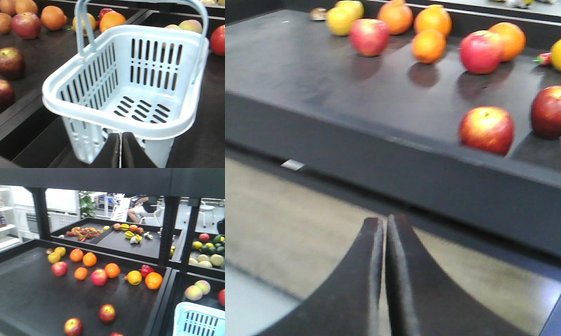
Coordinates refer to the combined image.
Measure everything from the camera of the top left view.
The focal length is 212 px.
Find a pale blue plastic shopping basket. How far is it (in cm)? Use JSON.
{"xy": [95, 72], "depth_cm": 40.6}
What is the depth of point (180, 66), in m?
0.43
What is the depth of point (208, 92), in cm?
51.4
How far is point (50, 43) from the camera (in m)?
0.76
